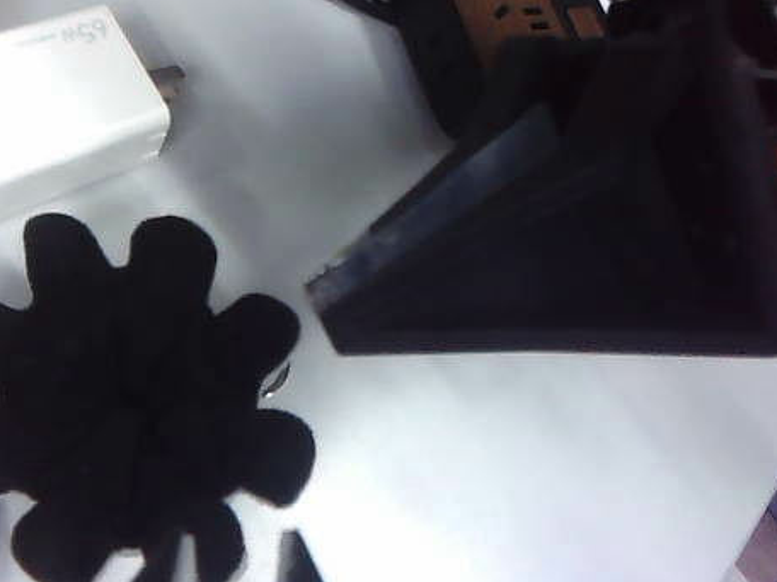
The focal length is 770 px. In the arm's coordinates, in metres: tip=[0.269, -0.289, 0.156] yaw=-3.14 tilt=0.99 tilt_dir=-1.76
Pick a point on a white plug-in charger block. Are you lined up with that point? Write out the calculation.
White plug-in charger block: pixel (48, 108)
Going straight down, the gripper lands at: (133, 579)
Error right in the image ≈ -0.042 m
Error up in the image ≈ 0.116 m
Image right, in the arm's axes = (cos(yaw), sin(yaw)) = (cos(-3.14), sin(-3.14)) = (-1.000, -0.002)
Image up, in the arm's axes = (-sin(yaw), cos(yaw)) = (0.002, -1.000)
Move = error right × image right + error up × image up = -0.042 × (-1.000, -0.002) + 0.116 × (0.002, -1.000) = (0.042, -0.116) m
Target = tip + move = (0.269, -0.289) + (0.042, -0.116) = (0.311, -0.405) m
Distance to move = √(0.042² + (-0.116)²) = 0.123 m
Lined up (within 0.02 m)? 0.123 ≥ 0.02, so no
